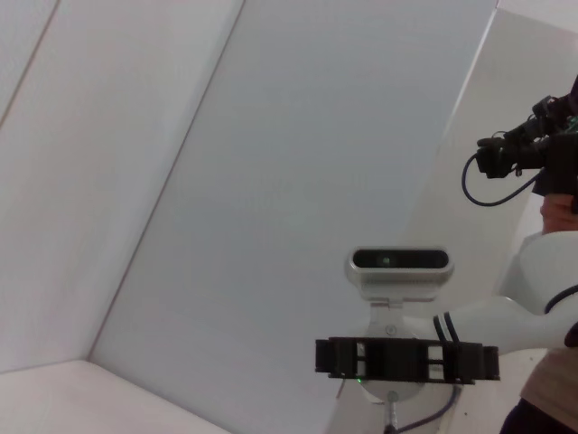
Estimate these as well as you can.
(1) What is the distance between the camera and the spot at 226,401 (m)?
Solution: Roughly 0.804 m.
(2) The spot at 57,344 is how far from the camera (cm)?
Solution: That's 75.1 cm.
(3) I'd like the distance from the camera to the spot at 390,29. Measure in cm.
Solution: It's roughly 85.7 cm from the lens.
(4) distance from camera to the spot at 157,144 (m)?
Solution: 0.809 m, roughly.
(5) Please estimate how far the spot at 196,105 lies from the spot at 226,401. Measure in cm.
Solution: Estimated: 45.8 cm.
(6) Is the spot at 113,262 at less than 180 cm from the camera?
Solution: yes
